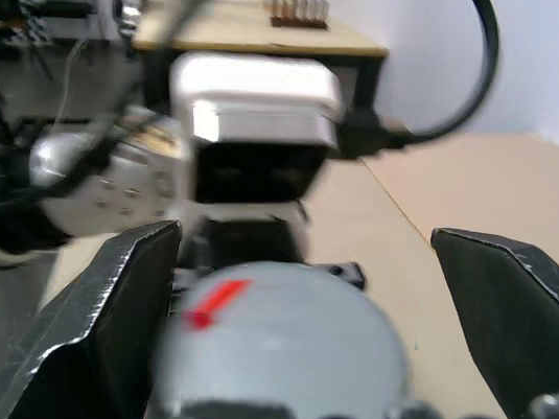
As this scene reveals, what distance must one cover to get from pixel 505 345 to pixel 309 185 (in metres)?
0.080

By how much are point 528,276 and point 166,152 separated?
0.567 feet

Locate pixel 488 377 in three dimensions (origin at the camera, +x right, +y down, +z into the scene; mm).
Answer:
(41, 33, 80)

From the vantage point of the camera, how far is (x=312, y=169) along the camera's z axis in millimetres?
130

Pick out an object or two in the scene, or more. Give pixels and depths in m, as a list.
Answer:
- lid (281, 351): 0.078 m

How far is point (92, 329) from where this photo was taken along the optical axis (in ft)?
0.192

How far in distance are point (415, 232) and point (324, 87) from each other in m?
0.395

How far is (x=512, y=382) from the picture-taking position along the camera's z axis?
0.073 m

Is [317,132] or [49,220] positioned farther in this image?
[49,220]

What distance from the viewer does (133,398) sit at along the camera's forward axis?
68 mm

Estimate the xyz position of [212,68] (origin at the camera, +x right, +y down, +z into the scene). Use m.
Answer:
(-0.019, -0.040, 0.115)

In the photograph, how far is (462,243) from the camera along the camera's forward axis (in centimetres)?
9.0

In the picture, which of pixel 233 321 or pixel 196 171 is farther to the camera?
pixel 196 171

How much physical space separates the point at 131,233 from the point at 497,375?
0.076m

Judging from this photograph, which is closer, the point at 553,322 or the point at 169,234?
the point at 553,322

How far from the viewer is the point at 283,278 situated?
95 millimetres

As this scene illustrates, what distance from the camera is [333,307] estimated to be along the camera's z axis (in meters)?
0.091

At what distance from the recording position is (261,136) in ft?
0.363
